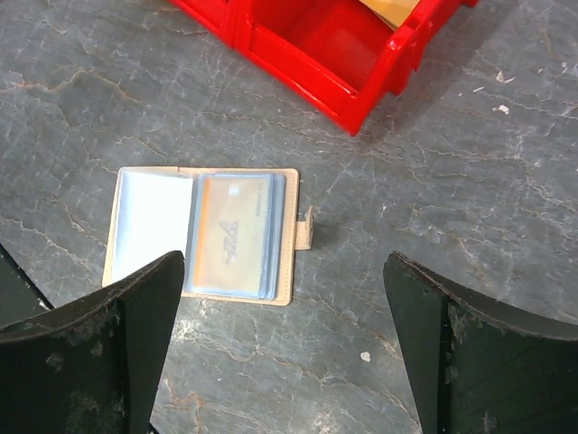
1. Holding the card holder at [203, 233] in place, does the gripper have to shift left to align with it horizontally?
yes
2. Hey, if I nudge the gripper 0.06 m forward, are the fingertips going to end up short of the card holder at [203, 233]?
yes
3. Is the tan card at [233, 237] within 0.061 m of the gripper fingertips along a straight line?
no
